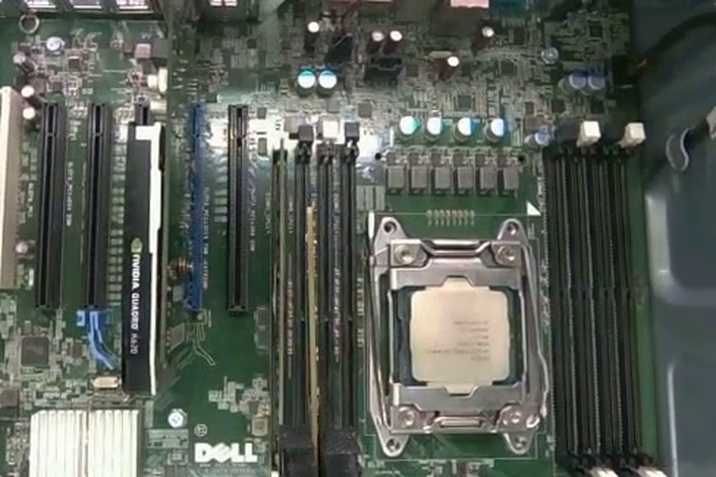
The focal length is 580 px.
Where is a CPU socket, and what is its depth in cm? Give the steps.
Pixel: (455, 361)
Edges: (456, 240), (458, 432)
Size in pixels = sqrt((458 - 456)^2 + (432 - 240)^2) = 192 px
Physical size ≈ 8.3 cm
Depth = focal length * physical size / size in pixels = 580 * 8.3 / 192 = 25.1 cm
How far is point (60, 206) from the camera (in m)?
0.25
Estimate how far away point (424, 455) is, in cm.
25.0
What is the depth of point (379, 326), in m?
0.25
